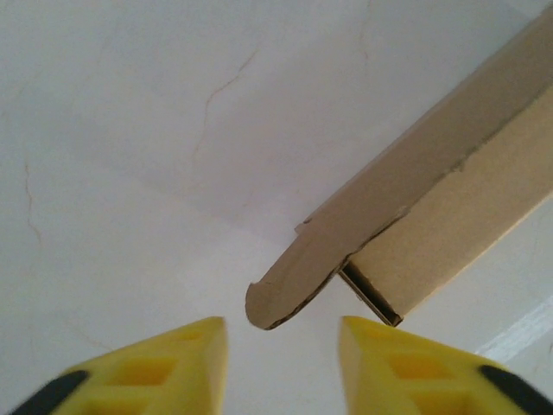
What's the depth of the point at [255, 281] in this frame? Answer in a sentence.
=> Measured from the camera, the point at [255, 281] is 301 millimeters away.
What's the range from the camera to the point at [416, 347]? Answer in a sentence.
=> The distance from the camera to the point at [416, 347] is 72 millimeters.
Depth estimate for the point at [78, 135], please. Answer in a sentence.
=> The range from the camera to the point at [78, 135] is 356 millimeters.
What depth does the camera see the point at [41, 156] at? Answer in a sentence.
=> The camera sees the point at [41, 156] at a depth of 359 millimeters.
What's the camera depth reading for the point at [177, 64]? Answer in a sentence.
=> The z-distance from the camera to the point at [177, 64] is 349 millimeters.
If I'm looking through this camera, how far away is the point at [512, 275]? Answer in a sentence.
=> The point at [512, 275] appears at a camera distance of 268 millimeters.
